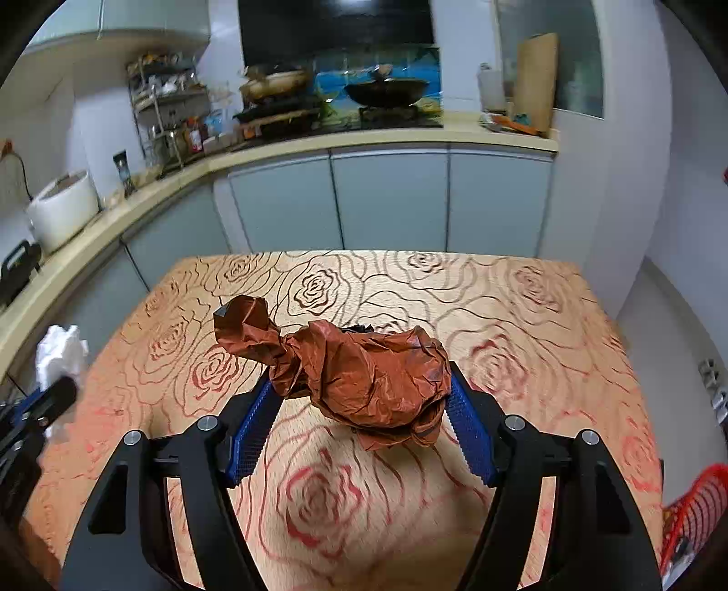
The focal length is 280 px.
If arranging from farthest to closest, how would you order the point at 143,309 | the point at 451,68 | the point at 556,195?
the point at 451,68 > the point at 556,195 > the point at 143,309

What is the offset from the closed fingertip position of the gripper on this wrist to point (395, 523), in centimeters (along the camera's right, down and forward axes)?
(2.0, 10.3, 0.2)

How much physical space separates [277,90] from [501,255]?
40.24 inches

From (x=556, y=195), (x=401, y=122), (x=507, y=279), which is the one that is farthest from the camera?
(x=401, y=122)

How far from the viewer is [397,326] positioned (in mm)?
262

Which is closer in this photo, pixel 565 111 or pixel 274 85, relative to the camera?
pixel 565 111

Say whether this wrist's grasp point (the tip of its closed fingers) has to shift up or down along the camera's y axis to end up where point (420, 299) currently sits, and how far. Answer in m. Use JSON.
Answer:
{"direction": "up", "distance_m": 0.035}

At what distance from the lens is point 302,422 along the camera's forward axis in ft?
0.641

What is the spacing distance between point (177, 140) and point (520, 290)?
1.200 m

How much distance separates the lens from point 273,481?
0.520 ft

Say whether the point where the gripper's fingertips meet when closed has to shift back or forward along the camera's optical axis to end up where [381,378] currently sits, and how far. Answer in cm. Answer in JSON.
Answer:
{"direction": "back", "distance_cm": 3.5}

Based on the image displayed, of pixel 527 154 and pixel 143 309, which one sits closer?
pixel 143 309

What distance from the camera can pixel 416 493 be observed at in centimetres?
14.6

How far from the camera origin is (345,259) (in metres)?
0.358

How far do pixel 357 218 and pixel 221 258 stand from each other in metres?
0.567

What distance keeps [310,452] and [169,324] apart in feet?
0.838

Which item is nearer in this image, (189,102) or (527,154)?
(527,154)

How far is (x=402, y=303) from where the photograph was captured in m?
0.288

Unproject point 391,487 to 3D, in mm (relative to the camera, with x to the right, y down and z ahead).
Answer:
(19, 123, 151)

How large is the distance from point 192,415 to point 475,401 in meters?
0.233

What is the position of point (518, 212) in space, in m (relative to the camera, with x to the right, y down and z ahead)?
(0.536, -0.297, 0.823)

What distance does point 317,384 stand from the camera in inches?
3.54

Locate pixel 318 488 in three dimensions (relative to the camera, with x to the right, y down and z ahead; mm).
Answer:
(-29, 126, 155)

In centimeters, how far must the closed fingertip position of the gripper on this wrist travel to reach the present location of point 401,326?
13.8

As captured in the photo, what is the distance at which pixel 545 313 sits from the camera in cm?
25.1

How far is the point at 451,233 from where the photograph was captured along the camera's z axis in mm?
902

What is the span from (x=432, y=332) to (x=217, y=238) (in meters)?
0.901
